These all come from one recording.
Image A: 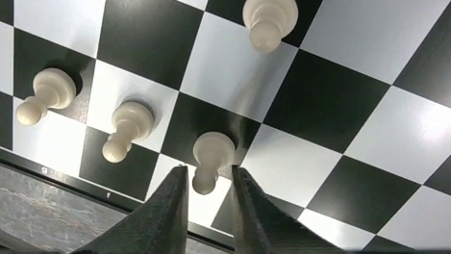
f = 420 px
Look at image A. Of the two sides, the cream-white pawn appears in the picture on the left.
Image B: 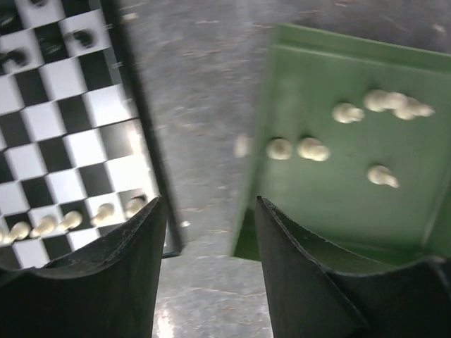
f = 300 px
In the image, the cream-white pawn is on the right.
